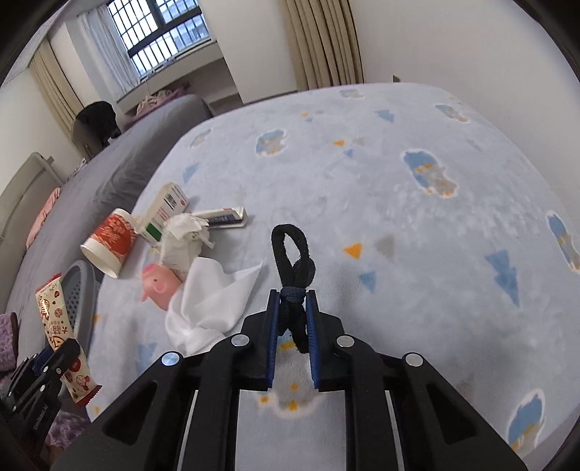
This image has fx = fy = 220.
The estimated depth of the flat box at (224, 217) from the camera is 8.9 inches.
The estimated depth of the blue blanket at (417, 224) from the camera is 7.0 inches.
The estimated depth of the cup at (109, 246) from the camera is 8.5 inches.
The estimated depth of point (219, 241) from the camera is 9.0 inches.
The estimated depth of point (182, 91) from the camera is 68.9 inches.
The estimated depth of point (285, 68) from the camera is 54.7 inches.
